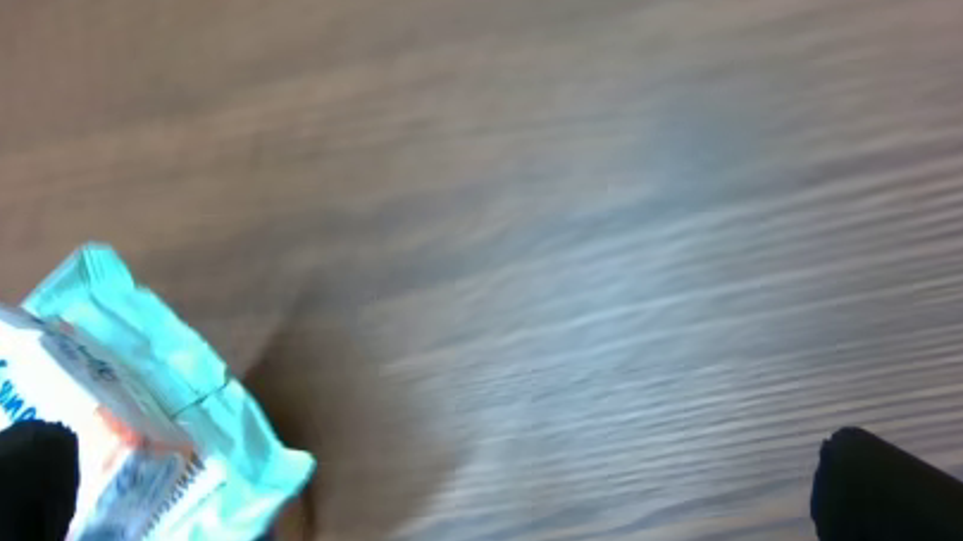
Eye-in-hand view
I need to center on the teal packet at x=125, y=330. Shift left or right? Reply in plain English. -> My answer: left.
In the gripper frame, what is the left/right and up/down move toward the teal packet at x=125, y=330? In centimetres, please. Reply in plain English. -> Move the gripper 7.5 centimetres left and 3.4 centimetres down.
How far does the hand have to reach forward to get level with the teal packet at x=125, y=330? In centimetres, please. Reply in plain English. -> About 7.5 centimetres.
